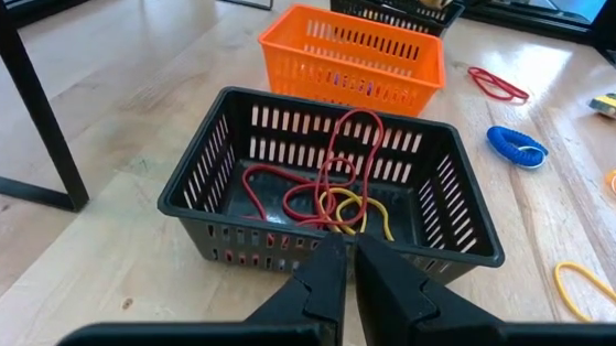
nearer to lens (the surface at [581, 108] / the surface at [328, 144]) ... surface at [328, 144]
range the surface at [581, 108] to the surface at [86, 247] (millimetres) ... 516
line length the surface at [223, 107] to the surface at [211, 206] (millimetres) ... 63
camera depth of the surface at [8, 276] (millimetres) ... 181
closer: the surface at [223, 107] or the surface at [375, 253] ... surface at [375, 253]
